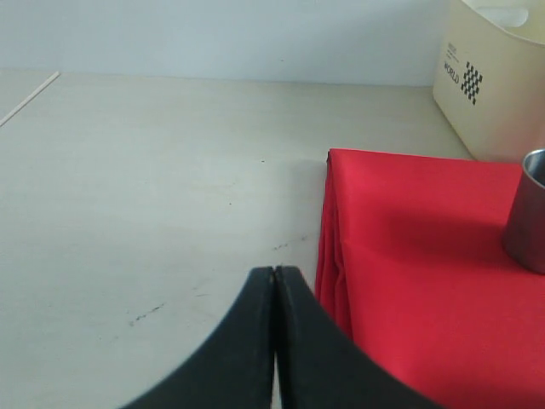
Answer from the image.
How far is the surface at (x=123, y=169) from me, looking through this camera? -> The surface at (x=123, y=169) appears at a camera distance of 0.450 m.
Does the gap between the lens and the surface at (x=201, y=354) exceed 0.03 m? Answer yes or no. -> Yes
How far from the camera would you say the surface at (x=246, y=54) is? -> The surface at (x=246, y=54) sits 0.629 m from the camera.
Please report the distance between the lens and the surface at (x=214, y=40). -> Seen from the camera, the surface at (x=214, y=40) lies at a depth of 0.617 m.
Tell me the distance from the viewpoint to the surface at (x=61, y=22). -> The depth of the surface at (x=61, y=22) is 0.609 m.
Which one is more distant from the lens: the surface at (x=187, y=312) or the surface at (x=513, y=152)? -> From the camera's viewpoint, the farther of the surface at (x=187, y=312) and the surface at (x=513, y=152) is the surface at (x=513, y=152).
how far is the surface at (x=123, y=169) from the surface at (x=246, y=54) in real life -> The surface at (x=246, y=54) and the surface at (x=123, y=169) are 0.281 m apart.
